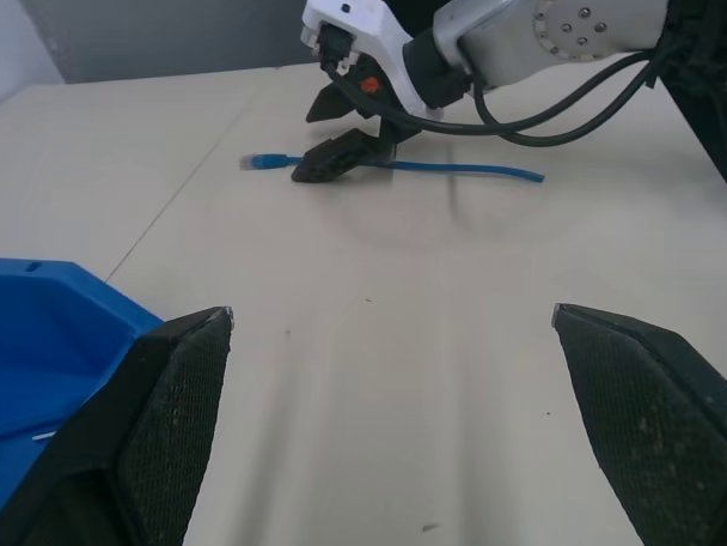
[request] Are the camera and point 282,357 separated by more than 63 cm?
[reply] no
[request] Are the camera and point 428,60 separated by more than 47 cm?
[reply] no
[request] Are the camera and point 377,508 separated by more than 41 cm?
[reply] no
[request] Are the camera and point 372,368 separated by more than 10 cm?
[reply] yes
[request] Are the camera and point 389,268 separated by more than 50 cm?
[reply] no
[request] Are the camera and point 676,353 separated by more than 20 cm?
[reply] no
